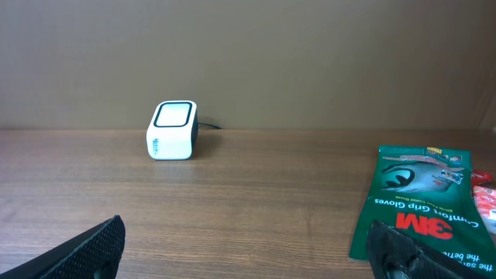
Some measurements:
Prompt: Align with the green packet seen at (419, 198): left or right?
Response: Right.

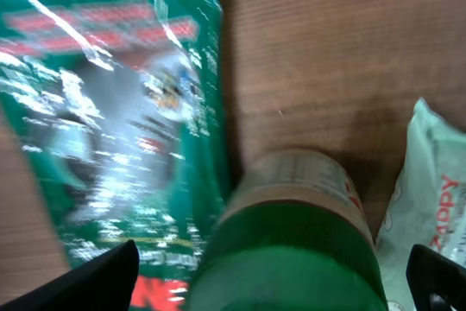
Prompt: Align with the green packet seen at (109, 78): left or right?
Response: Left.

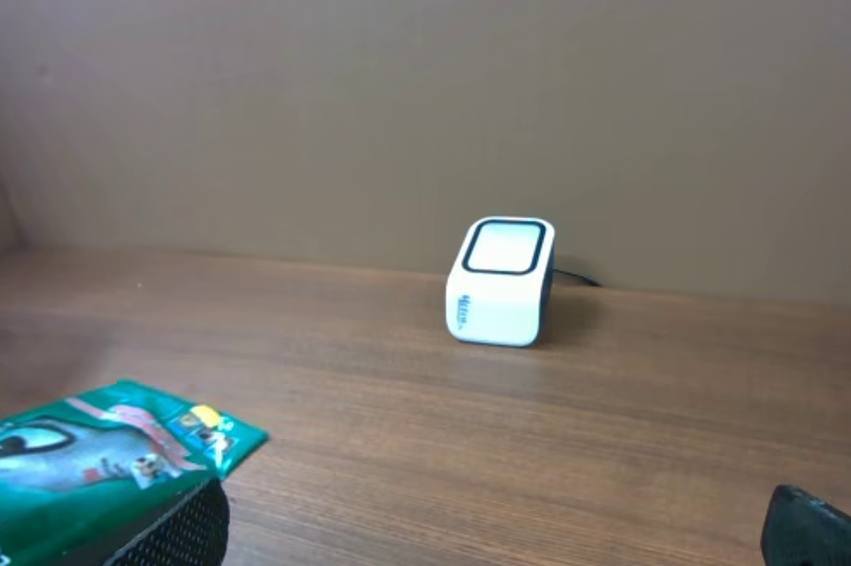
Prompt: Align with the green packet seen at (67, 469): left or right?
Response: Left.

